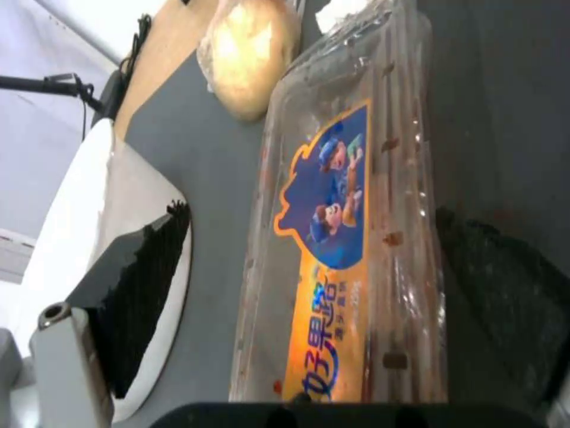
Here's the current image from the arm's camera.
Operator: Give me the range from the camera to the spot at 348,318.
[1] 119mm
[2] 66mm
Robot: 1
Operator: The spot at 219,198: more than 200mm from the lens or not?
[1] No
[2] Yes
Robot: 2
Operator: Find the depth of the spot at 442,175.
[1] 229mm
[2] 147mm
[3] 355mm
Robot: 2
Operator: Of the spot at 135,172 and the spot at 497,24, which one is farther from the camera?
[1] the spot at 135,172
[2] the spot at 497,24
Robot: 1
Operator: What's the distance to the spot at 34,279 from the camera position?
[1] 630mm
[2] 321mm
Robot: 2
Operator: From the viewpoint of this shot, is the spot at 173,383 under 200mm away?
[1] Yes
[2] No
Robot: 2
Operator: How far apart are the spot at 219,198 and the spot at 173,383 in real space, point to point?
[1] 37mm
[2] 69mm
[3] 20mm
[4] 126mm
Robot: 4
